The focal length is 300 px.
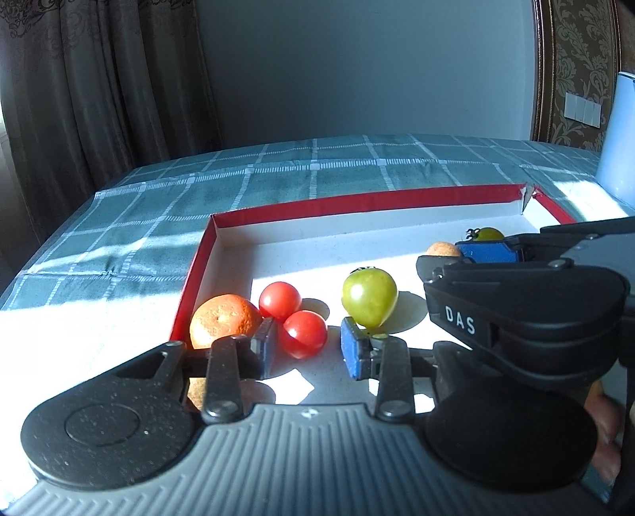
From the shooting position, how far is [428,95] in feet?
2.841

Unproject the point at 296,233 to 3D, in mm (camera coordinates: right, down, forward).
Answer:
(-11, -15, 251)

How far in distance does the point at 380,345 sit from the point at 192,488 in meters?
0.077

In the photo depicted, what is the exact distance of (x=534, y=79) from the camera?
0.619m

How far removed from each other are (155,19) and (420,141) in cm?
99.1

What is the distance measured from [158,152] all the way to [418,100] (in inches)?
34.90

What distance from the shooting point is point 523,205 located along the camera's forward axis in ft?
0.828

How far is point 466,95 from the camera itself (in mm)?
811

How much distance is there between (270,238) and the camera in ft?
0.825

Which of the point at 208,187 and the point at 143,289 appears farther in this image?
the point at 208,187

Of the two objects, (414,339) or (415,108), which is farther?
(415,108)

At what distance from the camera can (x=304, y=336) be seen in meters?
0.152

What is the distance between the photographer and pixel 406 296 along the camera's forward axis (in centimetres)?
19.2

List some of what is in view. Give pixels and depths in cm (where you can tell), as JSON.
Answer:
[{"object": "white vessel", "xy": [619, 151]}, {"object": "light green tomato", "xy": [368, 296], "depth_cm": 16.0}, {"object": "red cherry tomato", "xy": [303, 333], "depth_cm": 15.2}, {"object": "shallow red-rimmed white box", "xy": [301, 208], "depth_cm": 24.4}, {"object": "orange mandarin", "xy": [222, 319], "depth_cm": 14.9}]

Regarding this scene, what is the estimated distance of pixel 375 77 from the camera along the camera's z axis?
0.886 metres

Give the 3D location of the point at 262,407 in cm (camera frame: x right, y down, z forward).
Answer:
(-1.1, 3.6, 6.1)

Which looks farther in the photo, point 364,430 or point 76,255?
point 76,255

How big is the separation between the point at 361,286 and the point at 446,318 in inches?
2.29
